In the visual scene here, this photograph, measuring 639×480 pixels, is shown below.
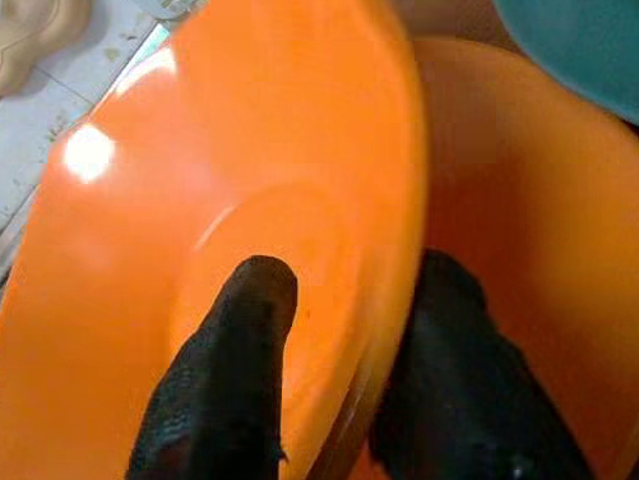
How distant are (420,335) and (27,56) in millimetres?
570

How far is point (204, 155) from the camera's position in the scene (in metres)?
0.217

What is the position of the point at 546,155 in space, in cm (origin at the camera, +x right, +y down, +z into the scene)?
(5.3, -2.0, 12.2)

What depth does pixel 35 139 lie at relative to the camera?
570 mm

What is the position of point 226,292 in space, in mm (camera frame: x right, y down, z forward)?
(-15, 9, 83)

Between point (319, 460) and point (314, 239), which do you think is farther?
point (314, 239)

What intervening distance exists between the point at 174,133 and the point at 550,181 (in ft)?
0.513

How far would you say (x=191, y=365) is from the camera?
0.067 meters

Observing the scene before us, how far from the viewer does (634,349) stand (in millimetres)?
95

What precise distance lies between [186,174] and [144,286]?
5.3 centimetres

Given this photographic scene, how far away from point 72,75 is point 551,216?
21.93 inches

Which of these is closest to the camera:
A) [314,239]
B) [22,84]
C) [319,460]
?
[319,460]

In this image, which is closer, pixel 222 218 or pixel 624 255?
pixel 624 255

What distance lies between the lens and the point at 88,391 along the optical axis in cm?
20.3

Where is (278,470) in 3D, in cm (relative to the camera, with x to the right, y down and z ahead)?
(-0.5, 2.8, 6.3)

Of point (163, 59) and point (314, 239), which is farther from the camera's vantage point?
point (163, 59)

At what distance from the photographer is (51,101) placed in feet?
1.799

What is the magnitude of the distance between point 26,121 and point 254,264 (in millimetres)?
579

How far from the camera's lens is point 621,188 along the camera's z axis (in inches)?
4.27

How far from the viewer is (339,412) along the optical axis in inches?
2.70

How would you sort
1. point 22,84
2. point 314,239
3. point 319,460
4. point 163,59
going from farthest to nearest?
point 22,84, point 163,59, point 314,239, point 319,460

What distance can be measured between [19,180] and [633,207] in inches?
25.68

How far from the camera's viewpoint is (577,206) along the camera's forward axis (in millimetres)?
113
